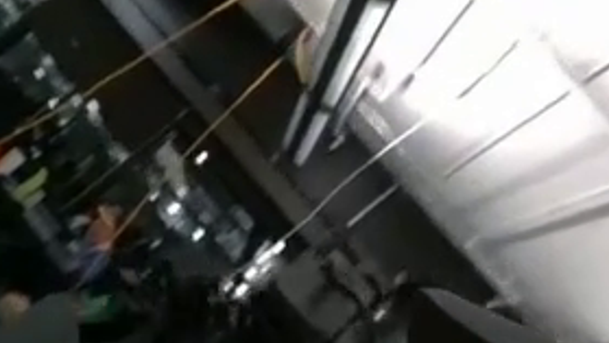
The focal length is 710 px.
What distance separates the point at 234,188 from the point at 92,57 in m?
1.314

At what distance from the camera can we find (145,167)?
182.22 inches

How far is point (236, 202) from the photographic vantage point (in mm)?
4776

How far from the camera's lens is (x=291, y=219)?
15.973ft

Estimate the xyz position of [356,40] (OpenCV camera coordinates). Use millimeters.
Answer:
(204, -548, 3083)

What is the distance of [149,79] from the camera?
477.1 centimetres

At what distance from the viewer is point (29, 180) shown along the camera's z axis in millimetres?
4381

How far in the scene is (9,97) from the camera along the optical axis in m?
4.473

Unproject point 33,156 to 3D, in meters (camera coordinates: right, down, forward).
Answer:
(-1.771, -0.105, 4.422)

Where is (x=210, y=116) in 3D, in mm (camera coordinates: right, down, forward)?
(-657, -374, 4849)

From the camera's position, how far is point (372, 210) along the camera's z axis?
5.058 metres

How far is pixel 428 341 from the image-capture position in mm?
103

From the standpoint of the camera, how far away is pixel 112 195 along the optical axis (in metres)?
4.523

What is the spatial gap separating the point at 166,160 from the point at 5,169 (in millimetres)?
1063
